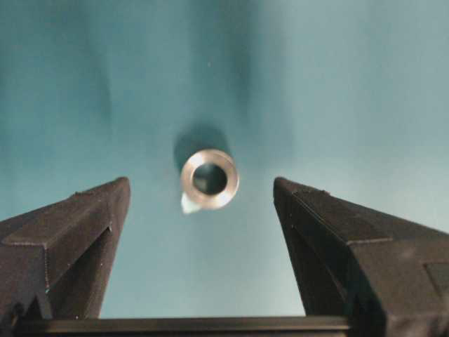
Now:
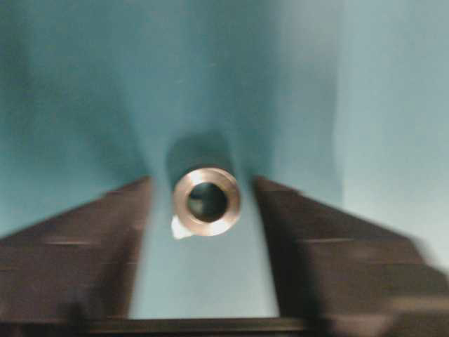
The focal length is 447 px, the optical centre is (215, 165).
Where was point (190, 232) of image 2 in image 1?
[197, 205]
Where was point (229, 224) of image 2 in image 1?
[229, 196]
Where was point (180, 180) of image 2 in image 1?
[186, 162]
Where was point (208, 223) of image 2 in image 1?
[212, 197]
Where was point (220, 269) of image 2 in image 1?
[222, 236]
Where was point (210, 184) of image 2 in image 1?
[211, 164]
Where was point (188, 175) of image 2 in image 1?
[192, 158]
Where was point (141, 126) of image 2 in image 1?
[152, 120]
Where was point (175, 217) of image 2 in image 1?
[184, 194]
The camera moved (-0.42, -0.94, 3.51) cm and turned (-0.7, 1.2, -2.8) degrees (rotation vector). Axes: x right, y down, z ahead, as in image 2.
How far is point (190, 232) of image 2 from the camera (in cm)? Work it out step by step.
In image 1: (197, 205)
Lens distortion: small
Corrected for the turn = (197, 205) rotated by (0.7, -1.2, 2.8) degrees = (186, 198)
Disparity in y = 198 - 232 = -34 px
Pixels from centre = 198 - 165 = 33 px
Depth = (focal length * move down - pixels from centre * move ahead) / disparity = (447 * (-0.94) - 33 * 3.51) / (-34) = (-420.18 - 115.83) / (-34) = -536.01 / (-34) = 15.8 cm
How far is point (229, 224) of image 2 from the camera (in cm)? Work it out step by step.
In image 1: (229, 196)
Lens distortion: small
Corrected for the turn = (229, 196) rotated by (0.7, -1.2, 2.8) degrees = (218, 191)
Disparity in y = 191 - 224 = -33 px
Pixels from centre = 191 - 165 = 26 px
Depth = (focal length * move down - pixels from centre * move ahead) / disparity = (447 * (-0.94) - 26 * 3.51) / (-33) = (-420.18 - 91.26) / (-33) = -511.44 / (-33) = 15.5 cm
